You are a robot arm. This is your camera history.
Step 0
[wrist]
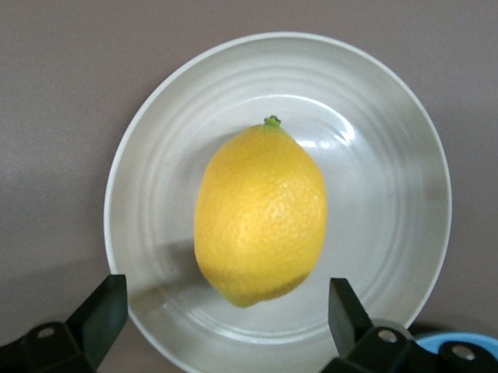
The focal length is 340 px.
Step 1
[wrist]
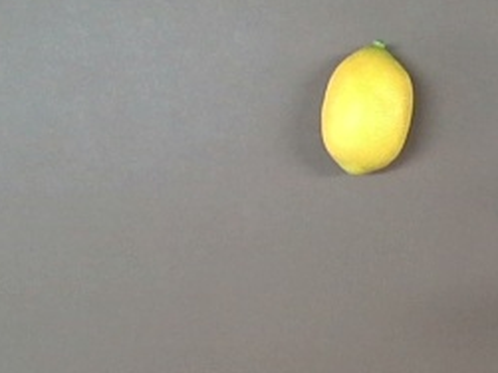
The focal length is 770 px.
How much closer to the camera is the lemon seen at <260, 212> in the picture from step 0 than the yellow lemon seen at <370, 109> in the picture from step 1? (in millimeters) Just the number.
374
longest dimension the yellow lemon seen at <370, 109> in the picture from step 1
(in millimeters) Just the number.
93
